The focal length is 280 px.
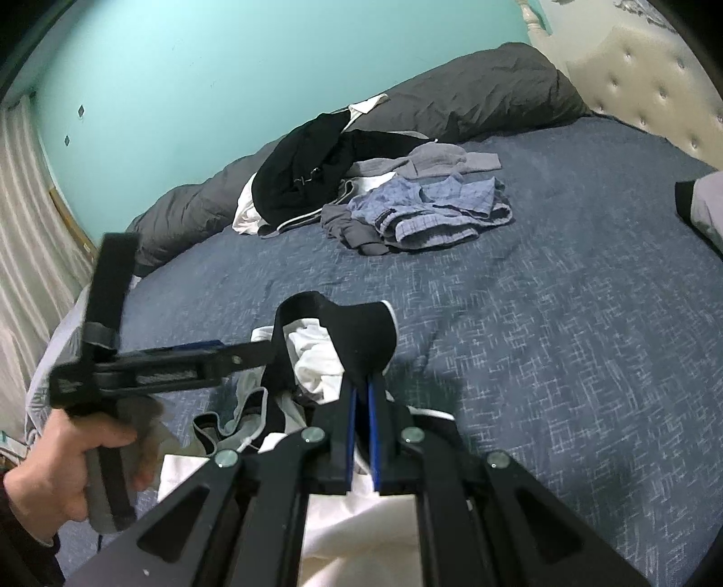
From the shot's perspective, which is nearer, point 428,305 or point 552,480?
point 552,480

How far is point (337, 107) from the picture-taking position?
2.802ft

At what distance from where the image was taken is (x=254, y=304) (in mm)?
407

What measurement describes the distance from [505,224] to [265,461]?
0.368m

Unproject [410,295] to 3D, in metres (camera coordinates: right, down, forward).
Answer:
(0.053, -0.013, 0.286)

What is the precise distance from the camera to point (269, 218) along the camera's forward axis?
1.992ft

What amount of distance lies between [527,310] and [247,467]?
238 millimetres

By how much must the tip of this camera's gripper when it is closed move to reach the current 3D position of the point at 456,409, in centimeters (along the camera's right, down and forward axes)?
(6.8, 3.8, 5.5)

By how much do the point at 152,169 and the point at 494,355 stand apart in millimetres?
1609

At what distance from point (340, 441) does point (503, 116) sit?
836 millimetres

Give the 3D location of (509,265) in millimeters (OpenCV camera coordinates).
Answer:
(158, -45, 262)

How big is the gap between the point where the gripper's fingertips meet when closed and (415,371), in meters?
0.102

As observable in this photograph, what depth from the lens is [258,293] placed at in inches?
16.77

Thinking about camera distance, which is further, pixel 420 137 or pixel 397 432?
pixel 420 137

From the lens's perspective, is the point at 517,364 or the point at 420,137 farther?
the point at 420,137

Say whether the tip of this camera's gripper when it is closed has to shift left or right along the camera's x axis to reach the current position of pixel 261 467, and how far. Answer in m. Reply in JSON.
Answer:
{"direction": "left", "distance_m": 0.026}

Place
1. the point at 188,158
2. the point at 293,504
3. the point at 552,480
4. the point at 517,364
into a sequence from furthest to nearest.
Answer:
the point at 188,158, the point at 517,364, the point at 552,480, the point at 293,504

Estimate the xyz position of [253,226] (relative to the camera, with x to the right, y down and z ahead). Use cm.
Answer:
(-29.0, -22.1, 69.5)

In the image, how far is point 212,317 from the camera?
43.3 cm

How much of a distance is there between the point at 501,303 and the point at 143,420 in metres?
0.290

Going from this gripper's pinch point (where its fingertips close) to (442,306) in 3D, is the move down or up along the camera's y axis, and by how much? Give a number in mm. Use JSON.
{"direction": "up", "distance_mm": 37}

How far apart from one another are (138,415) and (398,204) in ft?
1.184

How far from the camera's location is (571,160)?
1.244 feet

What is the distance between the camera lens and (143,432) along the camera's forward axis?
0.373ft

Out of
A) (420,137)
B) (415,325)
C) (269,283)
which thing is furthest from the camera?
(420,137)

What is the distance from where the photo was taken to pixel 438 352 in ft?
0.737

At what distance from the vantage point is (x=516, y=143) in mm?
529
